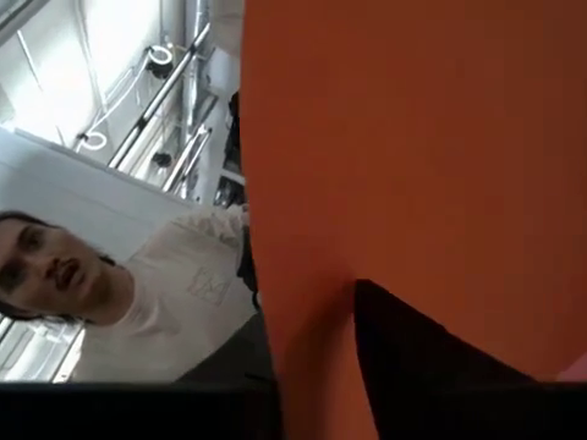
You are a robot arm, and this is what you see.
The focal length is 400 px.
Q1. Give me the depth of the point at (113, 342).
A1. About 67.5 cm

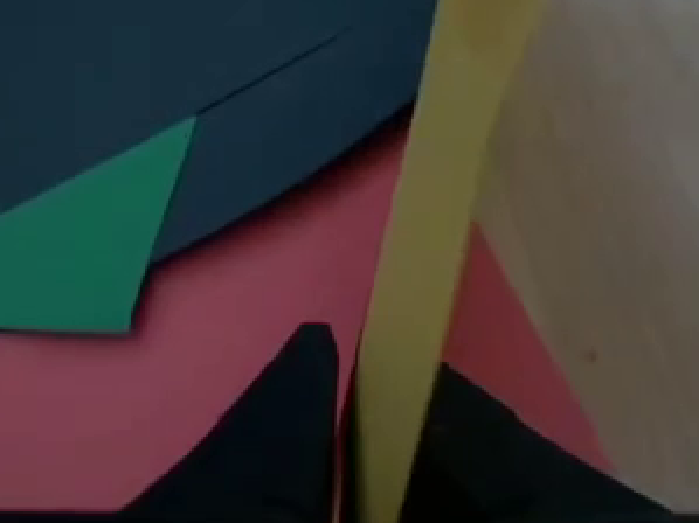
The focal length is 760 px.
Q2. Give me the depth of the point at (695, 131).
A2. About 21.2 cm

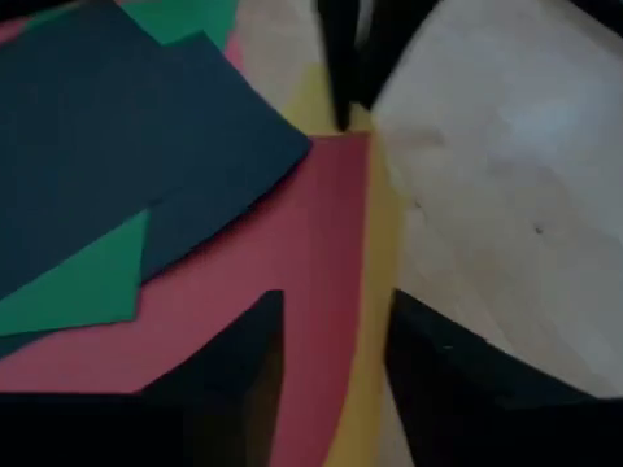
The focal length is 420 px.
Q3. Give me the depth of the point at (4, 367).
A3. About 22.3 cm

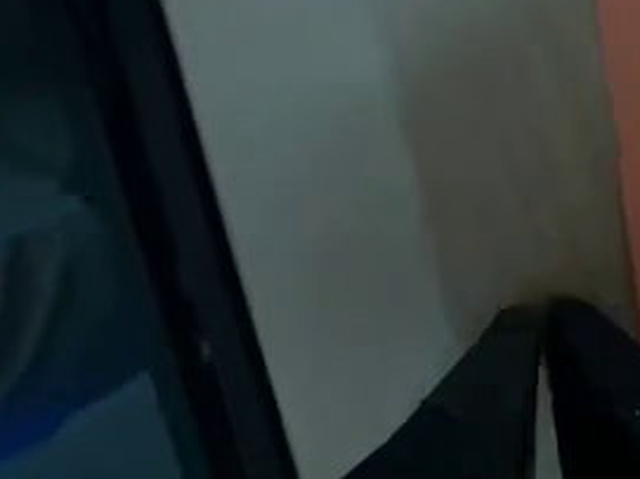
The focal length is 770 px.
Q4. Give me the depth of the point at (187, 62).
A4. About 11.1 cm

